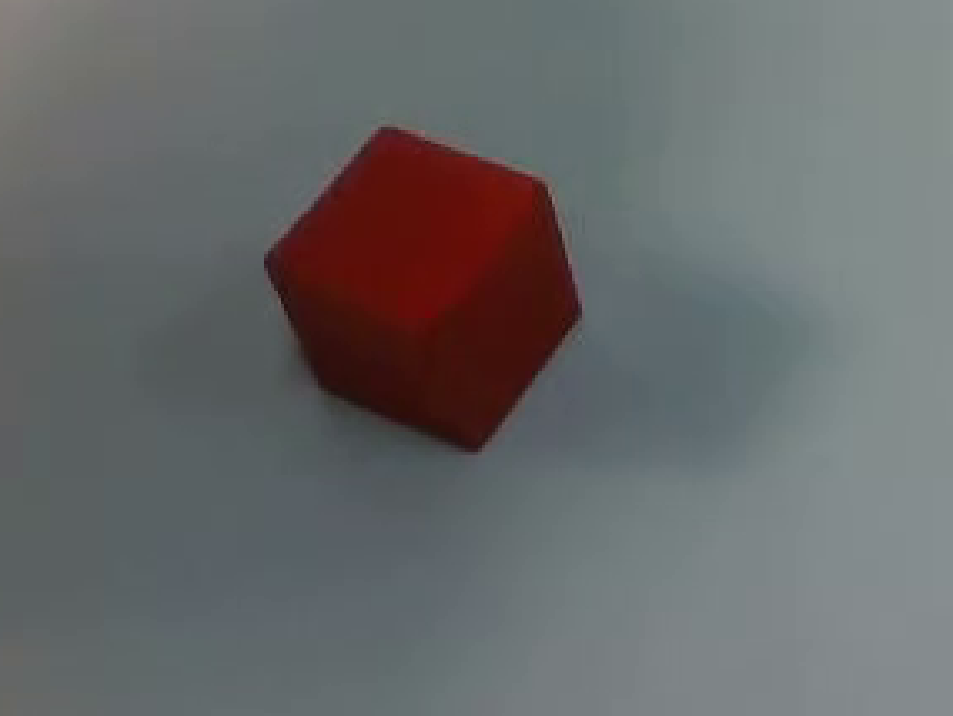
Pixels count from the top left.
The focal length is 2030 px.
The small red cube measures 0.069 m across.
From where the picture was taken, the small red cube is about 0.467 m away.
